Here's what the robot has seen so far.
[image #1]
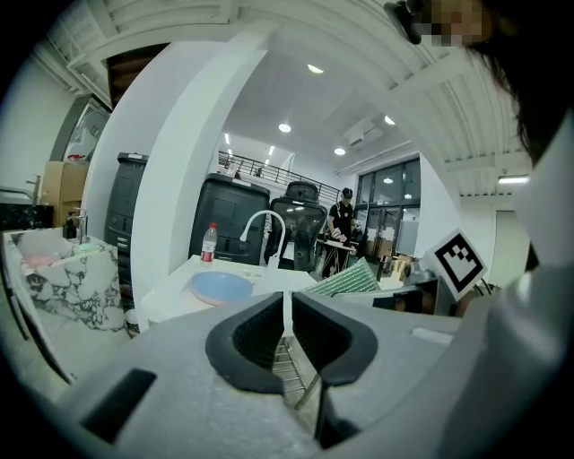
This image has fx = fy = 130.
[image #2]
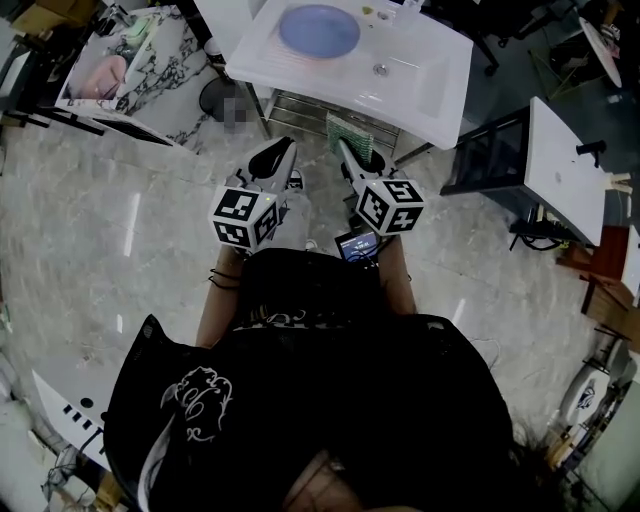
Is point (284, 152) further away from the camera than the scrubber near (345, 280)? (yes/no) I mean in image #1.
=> Yes
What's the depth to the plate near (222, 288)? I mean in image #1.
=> Somewhere near 20.5 inches.
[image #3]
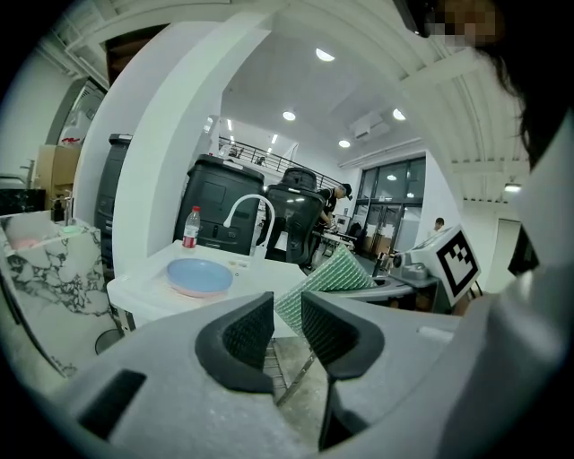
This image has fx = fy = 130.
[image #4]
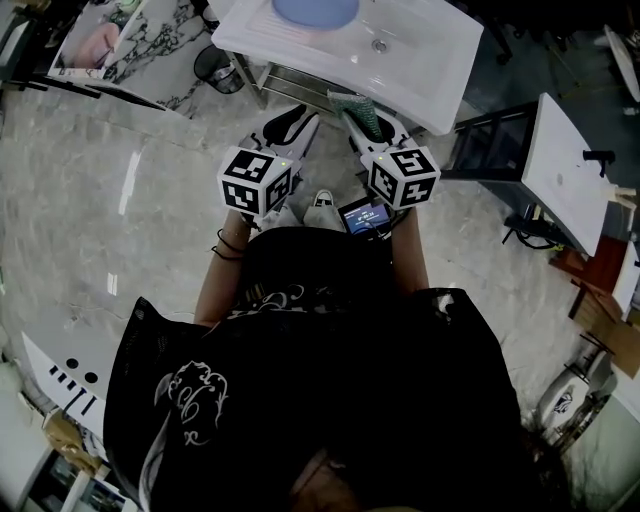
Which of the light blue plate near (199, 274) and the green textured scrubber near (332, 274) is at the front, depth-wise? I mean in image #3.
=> the green textured scrubber
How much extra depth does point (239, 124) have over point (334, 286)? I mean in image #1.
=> Depth difference is 188.3 inches.
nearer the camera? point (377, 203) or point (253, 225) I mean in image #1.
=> Point (253, 225) sits closer.
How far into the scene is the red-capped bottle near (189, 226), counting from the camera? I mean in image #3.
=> Close to 21.0 inches.
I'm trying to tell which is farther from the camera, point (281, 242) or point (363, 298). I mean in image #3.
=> My answer is point (281, 242).
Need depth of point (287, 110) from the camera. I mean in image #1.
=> Maybe 166.6 inches.
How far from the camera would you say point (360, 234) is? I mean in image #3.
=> 230.1 inches.
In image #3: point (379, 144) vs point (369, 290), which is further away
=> Point (379, 144) lies farther out.
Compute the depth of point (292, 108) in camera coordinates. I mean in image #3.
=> Point (292, 108) sits about 171.0 inches away.
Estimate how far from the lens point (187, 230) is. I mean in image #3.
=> The camera is 21.0 inches from point (187, 230).
